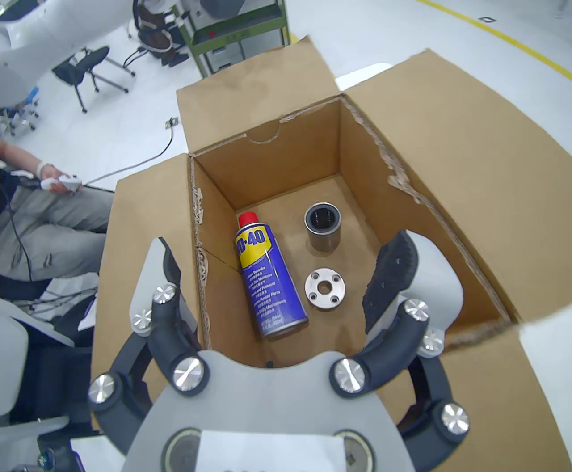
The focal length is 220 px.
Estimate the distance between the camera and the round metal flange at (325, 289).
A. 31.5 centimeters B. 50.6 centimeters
A

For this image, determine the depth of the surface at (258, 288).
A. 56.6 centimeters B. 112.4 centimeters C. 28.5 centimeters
C

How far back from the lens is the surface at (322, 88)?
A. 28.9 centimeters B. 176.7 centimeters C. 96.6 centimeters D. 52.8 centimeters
A

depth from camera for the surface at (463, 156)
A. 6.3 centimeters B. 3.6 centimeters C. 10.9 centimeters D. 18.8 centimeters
D

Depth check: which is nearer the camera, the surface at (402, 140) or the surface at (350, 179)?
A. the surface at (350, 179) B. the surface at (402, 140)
B

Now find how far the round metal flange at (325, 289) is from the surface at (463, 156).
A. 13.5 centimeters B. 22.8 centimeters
B

